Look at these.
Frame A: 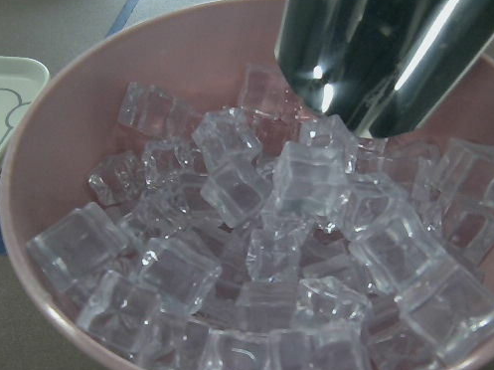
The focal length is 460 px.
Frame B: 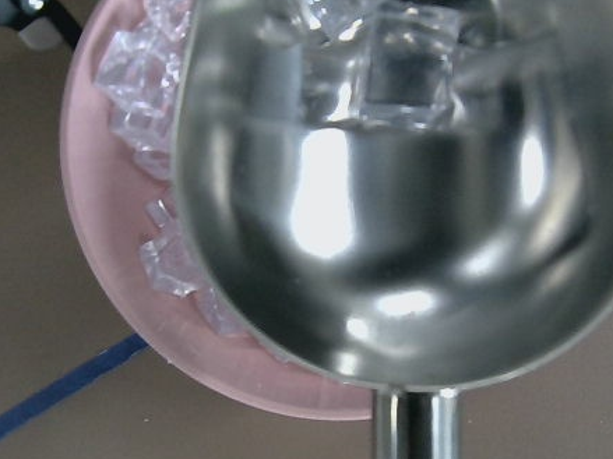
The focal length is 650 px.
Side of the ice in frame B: right.
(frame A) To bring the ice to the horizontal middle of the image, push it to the right.
